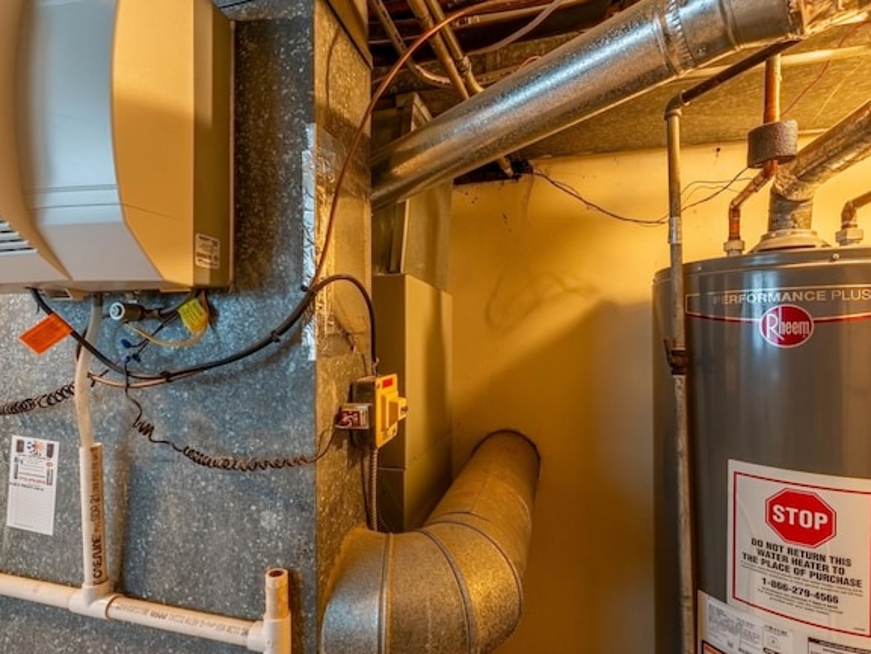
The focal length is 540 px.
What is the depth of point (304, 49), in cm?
64.6
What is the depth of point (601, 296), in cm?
124.2
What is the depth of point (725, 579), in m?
0.728
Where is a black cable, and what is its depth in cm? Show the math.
Location: (200, 367)
Edges: (79, 343), (329, 283)
Size in pixels = sqrt((329 - 79)^2 + (343 - 283)^2) = 257 px
Physical size: about 30.3 cm
Depth = focal length * physical size / size in pixels = 540 * 30.3 / 257 = 63.7 cm
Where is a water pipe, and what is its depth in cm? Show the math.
Location: (89, 470)
Edges: (92, 298), (92, 600)
Size in pixels = 600 - 298 = 302 px
Physical size: about 38.9 cm
Depth = focal length * physical size / size in pixels = 540 * 38.9 / 302 = 69.6 cm
